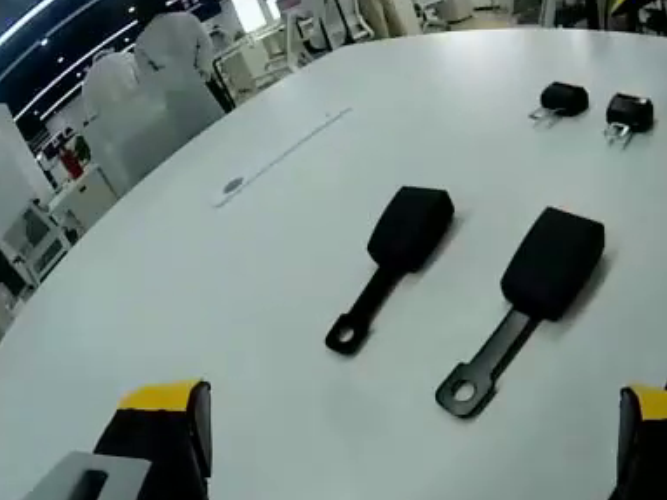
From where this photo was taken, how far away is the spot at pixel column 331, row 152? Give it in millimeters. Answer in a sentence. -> From the viewpoint of this photo, the spot at pixel column 331, row 152 is 500 millimeters away.
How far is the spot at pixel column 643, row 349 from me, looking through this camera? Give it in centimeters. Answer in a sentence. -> The camera sees the spot at pixel column 643, row 349 at a depth of 15.5 centimeters.
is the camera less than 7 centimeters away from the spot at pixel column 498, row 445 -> nope
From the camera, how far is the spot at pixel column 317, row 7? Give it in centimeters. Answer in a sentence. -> From the lens, the spot at pixel column 317, row 7 is about 228.0 centimeters away.
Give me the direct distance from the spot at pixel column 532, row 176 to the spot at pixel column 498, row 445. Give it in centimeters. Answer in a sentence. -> The segment joining the spot at pixel column 532, row 176 and the spot at pixel column 498, row 445 has a length of 23.7 centimeters.
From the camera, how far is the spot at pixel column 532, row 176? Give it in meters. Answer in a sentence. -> Measured from the camera, the spot at pixel column 532, row 176 is 0.296 meters away.
